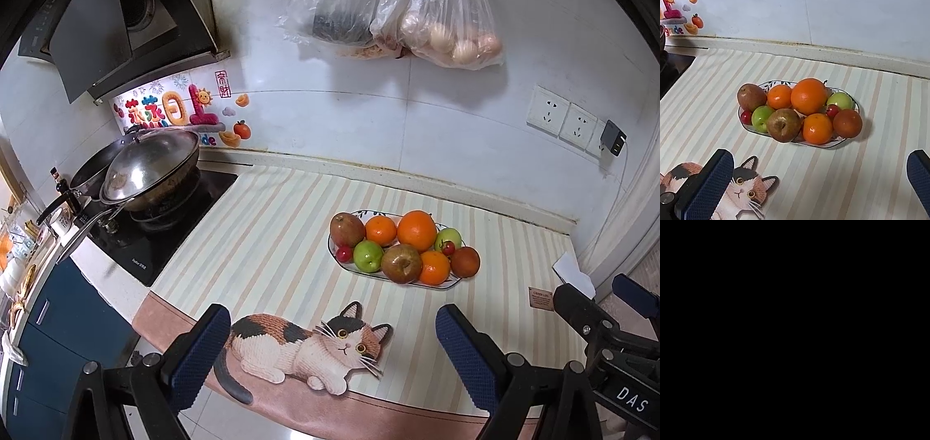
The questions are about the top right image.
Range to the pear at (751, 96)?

around 47.0 cm

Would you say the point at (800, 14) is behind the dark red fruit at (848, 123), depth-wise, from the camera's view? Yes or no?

yes

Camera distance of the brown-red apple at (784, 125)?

around 39.5 cm

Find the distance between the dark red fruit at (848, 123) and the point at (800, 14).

around 31.8 cm

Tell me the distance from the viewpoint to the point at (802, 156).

around 43.6 cm

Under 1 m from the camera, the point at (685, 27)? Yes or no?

yes

